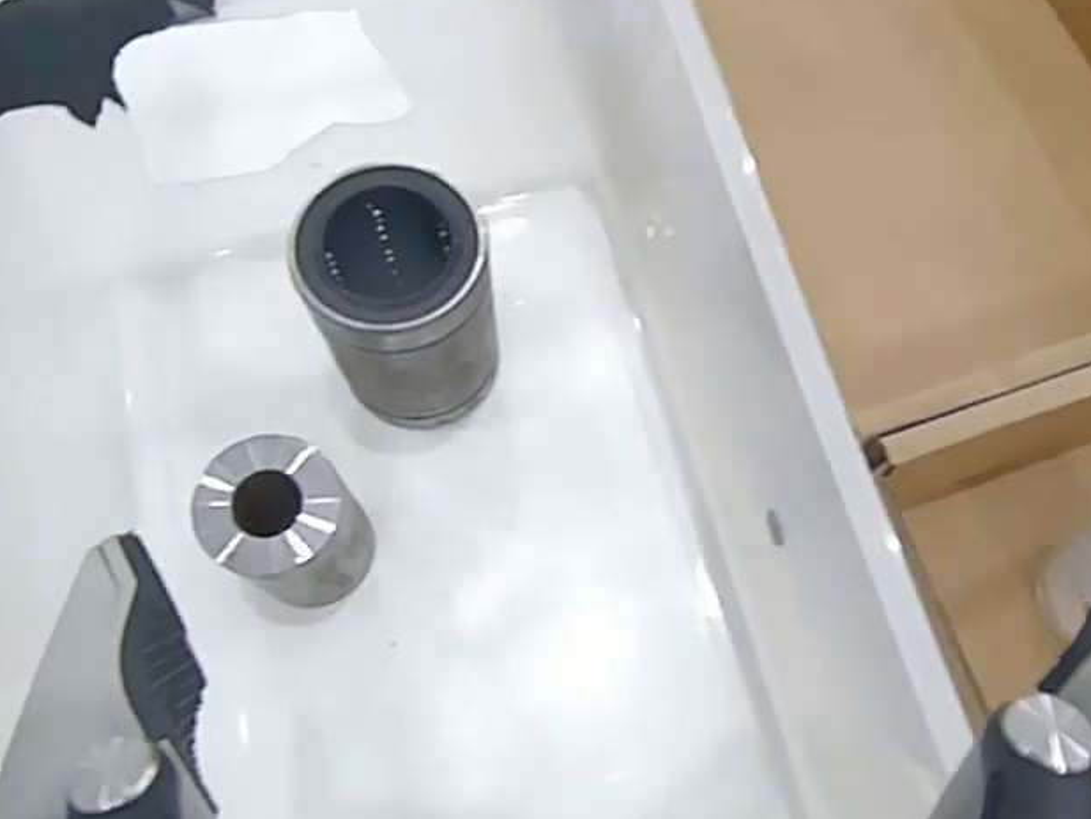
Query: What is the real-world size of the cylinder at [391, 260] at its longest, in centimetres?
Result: 7.5 centimetres
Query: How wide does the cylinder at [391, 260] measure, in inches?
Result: 1.8 inches
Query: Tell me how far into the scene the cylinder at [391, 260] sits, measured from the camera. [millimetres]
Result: 241 millimetres
